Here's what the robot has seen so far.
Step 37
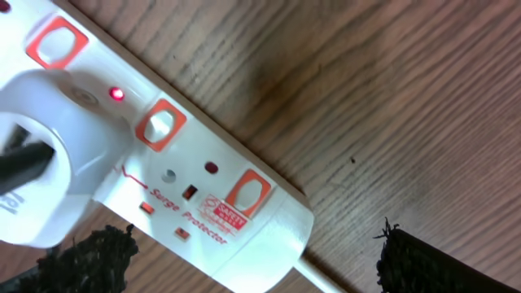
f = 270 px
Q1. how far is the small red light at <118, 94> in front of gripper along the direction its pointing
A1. 46 mm

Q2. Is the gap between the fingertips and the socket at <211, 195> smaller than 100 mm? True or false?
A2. true

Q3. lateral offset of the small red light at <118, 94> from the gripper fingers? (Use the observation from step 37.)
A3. left by 64 mm

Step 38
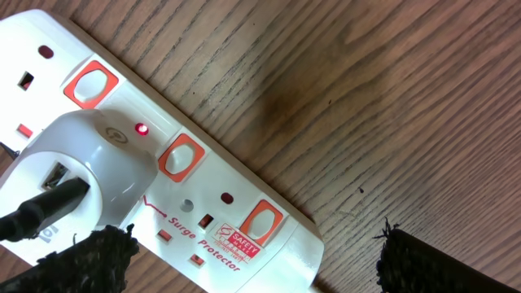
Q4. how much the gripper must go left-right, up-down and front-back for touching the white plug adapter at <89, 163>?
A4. left by 63 mm, up by 24 mm, forward by 14 mm

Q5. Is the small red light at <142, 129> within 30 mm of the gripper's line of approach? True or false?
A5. false

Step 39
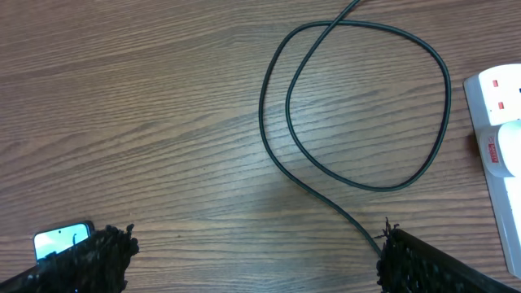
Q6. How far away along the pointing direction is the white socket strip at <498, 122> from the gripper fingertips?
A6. 164 mm

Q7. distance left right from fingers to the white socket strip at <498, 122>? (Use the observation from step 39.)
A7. right by 226 mm

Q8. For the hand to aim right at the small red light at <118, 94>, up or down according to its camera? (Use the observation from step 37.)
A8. up

